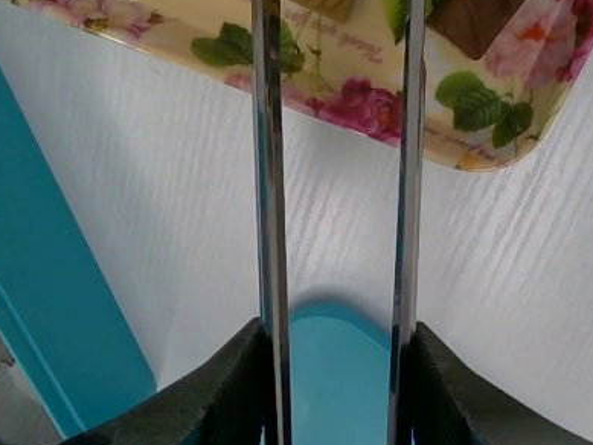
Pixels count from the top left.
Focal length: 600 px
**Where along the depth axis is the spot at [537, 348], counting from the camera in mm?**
232 millimeters

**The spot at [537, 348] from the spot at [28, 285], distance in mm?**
192 millimeters

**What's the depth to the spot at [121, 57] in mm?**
216 millimeters

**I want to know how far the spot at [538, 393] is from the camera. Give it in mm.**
240 millimeters

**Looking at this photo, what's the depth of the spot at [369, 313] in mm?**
238 millimeters

